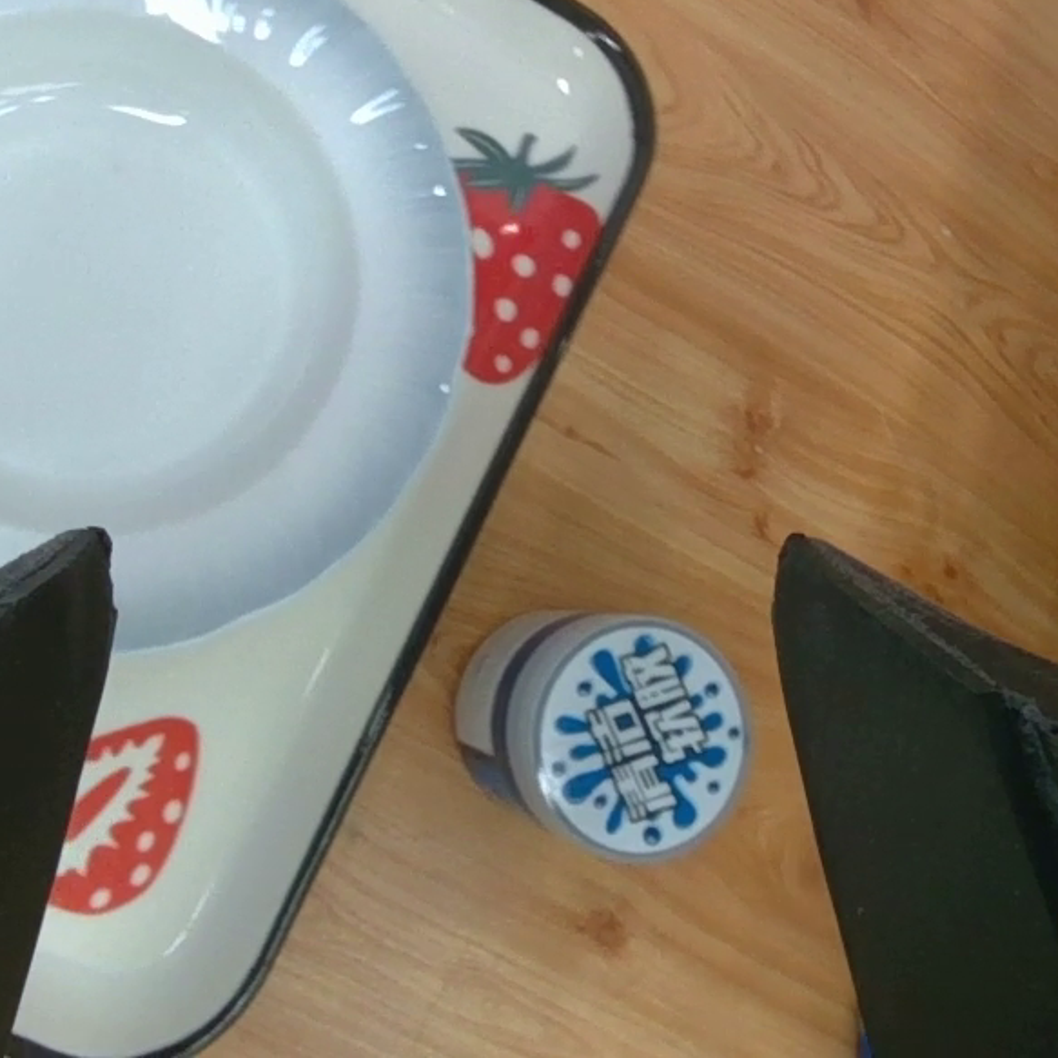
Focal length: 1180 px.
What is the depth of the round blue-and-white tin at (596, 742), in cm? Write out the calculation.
True size ≈ 6.1 cm
Edges: (554, 828), (658, 619)
Size in pixels = √((658 - 554)² + (828 - 619)²) = 233 px
Depth = focal length × true size / size in pixels = 1180 × 6.1 / 233 = 30.9 cm
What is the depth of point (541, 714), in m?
0.303
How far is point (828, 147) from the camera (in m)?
0.435
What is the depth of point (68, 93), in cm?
34.3
